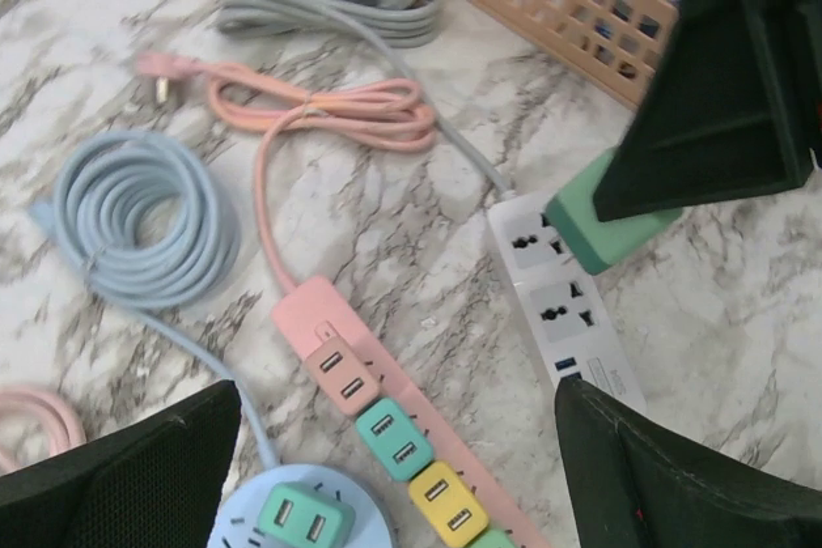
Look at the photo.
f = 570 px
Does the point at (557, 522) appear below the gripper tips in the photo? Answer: Yes.
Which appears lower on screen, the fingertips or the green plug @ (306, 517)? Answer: The green plug @ (306, 517) is lower in the picture.
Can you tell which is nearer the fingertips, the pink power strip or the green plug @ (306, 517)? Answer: If you compare the pink power strip and the green plug @ (306, 517), the one nearest the gripper jaws is the green plug.
